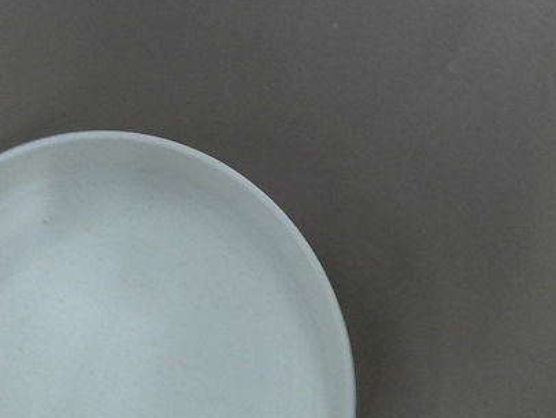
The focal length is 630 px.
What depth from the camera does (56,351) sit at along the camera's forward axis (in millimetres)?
268

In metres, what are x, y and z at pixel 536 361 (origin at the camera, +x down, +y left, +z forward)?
(0.061, -0.103, 0.255)

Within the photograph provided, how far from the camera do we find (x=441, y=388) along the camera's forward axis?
10.14 inches

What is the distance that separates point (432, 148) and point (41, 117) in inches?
6.80

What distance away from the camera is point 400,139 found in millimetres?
267

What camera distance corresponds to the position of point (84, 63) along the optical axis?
28.4cm

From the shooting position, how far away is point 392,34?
0.272 metres

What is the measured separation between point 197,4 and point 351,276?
0.138 m

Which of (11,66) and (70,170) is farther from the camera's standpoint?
(11,66)

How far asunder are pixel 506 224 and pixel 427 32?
0.088 metres

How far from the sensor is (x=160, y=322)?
0.871ft

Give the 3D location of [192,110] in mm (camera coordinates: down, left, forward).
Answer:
(-43, 38, 277)

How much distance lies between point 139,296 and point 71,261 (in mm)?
33

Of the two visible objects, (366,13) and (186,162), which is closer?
(186,162)

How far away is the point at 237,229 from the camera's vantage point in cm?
26.0

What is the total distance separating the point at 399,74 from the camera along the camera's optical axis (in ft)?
0.885

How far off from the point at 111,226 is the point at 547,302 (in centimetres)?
18.2

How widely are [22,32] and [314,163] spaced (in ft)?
0.483

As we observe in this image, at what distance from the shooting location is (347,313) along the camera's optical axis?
26.3 cm

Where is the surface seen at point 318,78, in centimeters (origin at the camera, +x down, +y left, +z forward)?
(-5.6, -1.8, 27.3)

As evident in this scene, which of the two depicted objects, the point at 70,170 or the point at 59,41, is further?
the point at 59,41
